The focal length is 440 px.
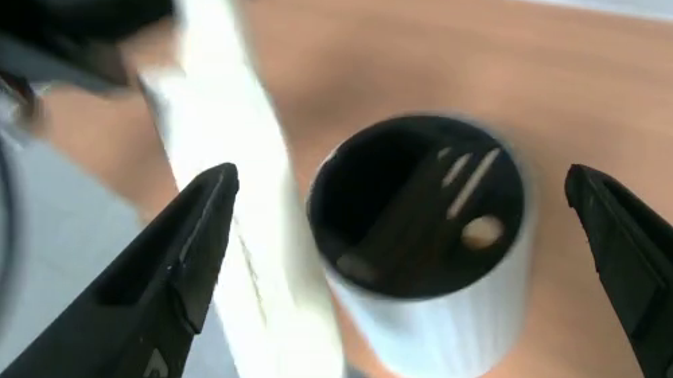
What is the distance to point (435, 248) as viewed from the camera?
0.271 meters

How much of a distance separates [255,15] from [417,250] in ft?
2.654

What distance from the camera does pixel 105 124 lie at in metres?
0.869

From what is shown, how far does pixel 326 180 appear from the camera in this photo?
32.3cm

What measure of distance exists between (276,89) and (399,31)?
23.4 centimetres

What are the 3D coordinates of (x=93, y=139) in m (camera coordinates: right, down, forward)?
(-0.447, -0.092, 0.849)

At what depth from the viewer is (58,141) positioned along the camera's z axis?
878 mm

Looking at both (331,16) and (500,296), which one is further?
(331,16)

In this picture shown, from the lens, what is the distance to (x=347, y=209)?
313 millimetres

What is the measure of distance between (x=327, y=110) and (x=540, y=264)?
1.275ft

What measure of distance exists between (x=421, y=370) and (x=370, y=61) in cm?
51.8

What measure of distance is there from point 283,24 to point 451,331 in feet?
2.482

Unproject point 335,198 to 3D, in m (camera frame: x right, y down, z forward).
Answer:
(0.000, 0.007, 0.320)

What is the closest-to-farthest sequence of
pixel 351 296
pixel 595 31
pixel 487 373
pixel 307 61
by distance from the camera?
pixel 351 296, pixel 487 373, pixel 595 31, pixel 307 61

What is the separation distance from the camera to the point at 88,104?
93.4 cm

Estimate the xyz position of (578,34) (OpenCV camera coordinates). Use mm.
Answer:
(352, -226, 611)

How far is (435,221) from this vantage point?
0.925 ft

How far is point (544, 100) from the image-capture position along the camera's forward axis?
1.867 feet

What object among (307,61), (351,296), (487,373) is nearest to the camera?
(351,296)

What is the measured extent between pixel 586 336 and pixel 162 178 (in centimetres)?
61.7

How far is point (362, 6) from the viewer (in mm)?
841

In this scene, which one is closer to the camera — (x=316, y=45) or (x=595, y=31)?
(x=595, y=31)

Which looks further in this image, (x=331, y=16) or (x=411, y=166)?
(x=331, y=16)
